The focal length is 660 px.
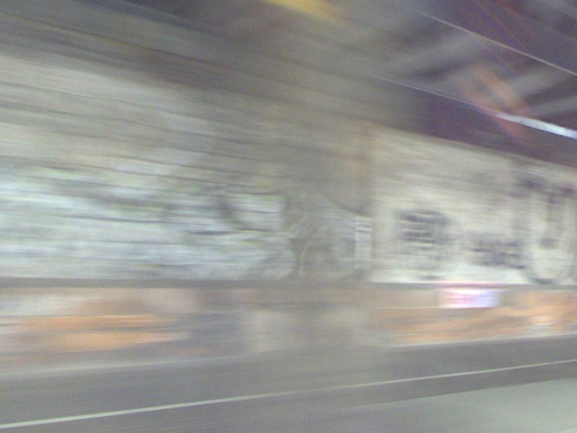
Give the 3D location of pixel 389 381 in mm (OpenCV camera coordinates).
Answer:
(1162, 1814, 7368)

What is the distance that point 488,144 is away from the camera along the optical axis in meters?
12.5

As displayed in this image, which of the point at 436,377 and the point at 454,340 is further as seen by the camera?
the point at 454,340

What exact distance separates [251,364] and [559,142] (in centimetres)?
875

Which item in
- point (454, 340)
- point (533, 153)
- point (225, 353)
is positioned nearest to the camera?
point (225, 353)

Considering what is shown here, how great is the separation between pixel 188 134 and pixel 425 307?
16.2ft

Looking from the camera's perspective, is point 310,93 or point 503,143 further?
point 503,143

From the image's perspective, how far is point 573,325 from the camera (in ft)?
44.9

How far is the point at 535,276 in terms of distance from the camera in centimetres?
1318

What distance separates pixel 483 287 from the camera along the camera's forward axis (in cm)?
1209

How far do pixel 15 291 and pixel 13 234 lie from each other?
63 cm

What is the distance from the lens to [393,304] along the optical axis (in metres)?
10.8

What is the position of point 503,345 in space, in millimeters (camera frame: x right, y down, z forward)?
(3683, 2113, 10848)

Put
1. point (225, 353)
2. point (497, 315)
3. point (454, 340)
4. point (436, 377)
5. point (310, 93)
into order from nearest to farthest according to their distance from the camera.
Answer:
point (310, 93), point (436, 377), point (225, 353), point (454, 340), point (497, 315)

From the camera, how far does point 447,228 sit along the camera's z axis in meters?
11.8

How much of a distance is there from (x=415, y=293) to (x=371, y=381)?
13.0 feet

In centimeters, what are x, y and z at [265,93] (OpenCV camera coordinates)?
(-8, -47, 273)

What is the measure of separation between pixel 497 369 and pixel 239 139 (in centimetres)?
467

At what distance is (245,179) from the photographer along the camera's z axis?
961cm

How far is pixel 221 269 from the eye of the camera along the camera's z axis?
9317 mm

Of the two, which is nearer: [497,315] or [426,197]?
[426,197]

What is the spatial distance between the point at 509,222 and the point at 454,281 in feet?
6.56

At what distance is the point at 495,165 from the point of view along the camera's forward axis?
12.6 meters
